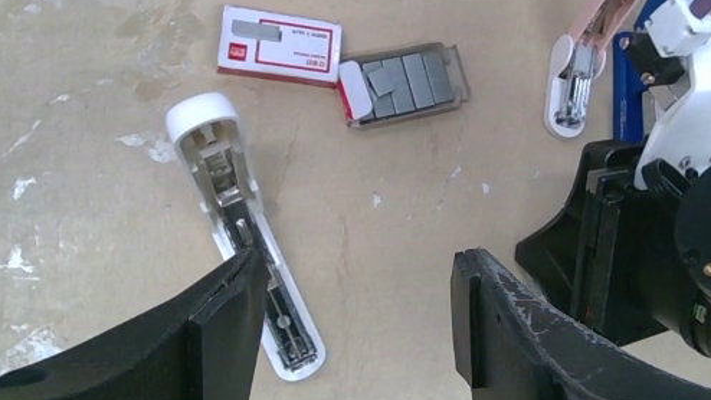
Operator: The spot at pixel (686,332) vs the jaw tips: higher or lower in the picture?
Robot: Lower.
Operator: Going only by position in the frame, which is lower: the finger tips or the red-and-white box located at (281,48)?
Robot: The finger tips.
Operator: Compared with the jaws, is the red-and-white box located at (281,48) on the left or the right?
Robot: Left.
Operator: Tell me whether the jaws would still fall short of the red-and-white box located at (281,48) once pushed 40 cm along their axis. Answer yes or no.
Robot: no
